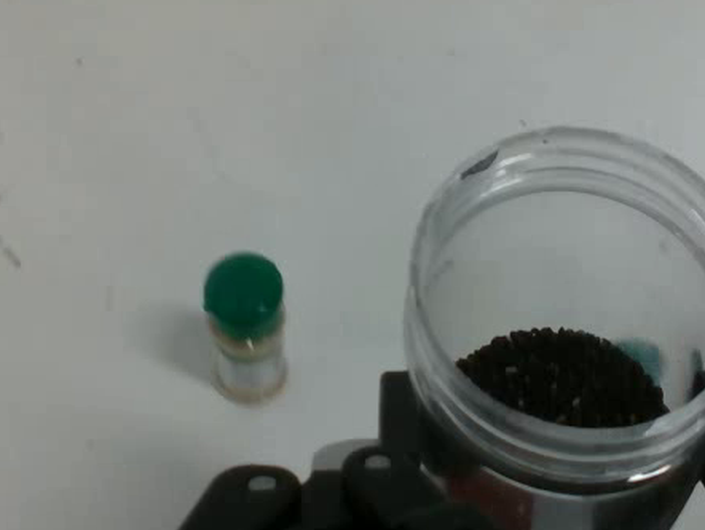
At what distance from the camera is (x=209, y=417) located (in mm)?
517

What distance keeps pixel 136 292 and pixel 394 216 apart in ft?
0.523

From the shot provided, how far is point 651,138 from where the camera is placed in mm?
635

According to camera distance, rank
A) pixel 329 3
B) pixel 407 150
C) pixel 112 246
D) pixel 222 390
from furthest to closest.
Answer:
pixel 329 3 > pixel 407 150 > pixel 112 246 > pixel 222 390

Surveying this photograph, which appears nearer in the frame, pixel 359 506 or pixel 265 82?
pixel 359 506

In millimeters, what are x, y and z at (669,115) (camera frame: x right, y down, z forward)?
(212, -100, 645)

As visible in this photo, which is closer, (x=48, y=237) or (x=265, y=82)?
(x=48, y=237)

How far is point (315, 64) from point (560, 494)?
1.725ft

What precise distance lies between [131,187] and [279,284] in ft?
0.603

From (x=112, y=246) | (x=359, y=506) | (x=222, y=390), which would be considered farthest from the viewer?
(x=112, y=246)

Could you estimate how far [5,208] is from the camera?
1.901 ft

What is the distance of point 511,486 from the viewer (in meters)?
0.162

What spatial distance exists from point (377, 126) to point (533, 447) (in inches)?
19.18

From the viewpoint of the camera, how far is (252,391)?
0.511m

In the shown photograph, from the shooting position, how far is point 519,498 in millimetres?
163

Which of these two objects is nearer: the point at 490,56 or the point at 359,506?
the point at 359,506

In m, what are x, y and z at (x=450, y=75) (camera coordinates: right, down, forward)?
(0.066, -0.127, 0.655)

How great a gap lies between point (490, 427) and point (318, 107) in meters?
0.495

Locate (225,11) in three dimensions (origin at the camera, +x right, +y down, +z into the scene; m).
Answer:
(-0.085, -0.171, 0.673)

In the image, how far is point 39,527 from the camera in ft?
1.586

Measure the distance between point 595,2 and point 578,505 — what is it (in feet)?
1.968

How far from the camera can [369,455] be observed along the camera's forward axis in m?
0.150

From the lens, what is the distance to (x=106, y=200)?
58.6 centimetres
